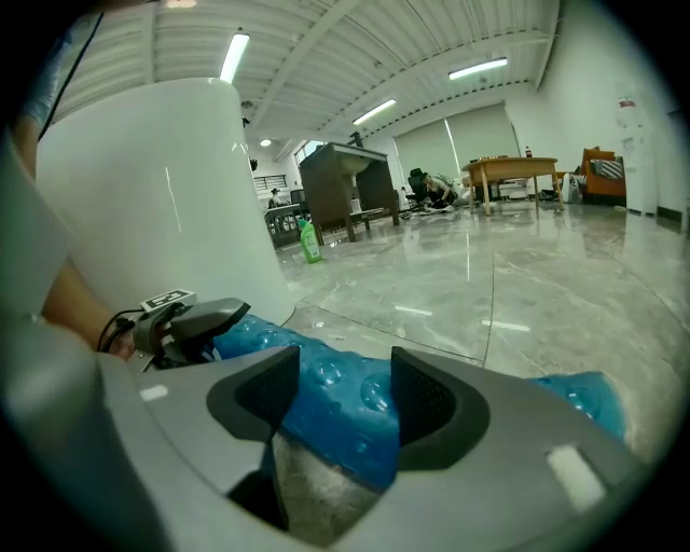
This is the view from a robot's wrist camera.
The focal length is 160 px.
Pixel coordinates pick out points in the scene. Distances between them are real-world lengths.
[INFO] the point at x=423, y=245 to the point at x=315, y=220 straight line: 1.03 meters
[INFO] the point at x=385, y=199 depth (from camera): 1.59 meters
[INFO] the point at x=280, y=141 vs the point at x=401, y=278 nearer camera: the point at x=401, y=278
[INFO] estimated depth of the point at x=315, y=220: 1.43 meters
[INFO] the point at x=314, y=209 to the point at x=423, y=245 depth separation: 0.72 meters
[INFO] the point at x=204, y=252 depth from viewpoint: 0.23 meters
